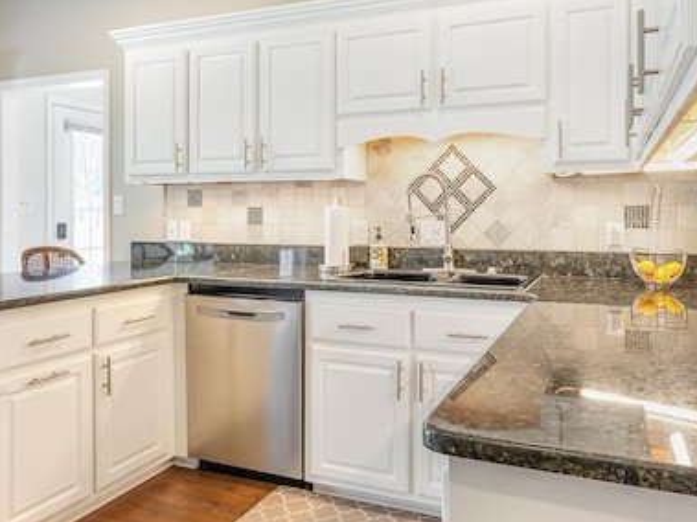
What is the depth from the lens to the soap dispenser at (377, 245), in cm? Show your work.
Edge pixels: (378, 226), (378, 269)
Physical size across the line of sight ≈ 21.3 cm
Apparent size = 269 - 226 = 43 px
Focal length ≈ 580 px
Depth = focal length × physical size / apparent size = 580 × 21.3 / 43 = 287.3 cm
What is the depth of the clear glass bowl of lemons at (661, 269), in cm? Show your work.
Edge pixels: (628, 258), (687, 258)
Physical size across the line of sight ≈ 22.2 cm
Apparent size = 687 - 628 = 59 px
Depth = focal length × physical size / apparent size = 580 × 22.2 / 59 = 218.2 cm
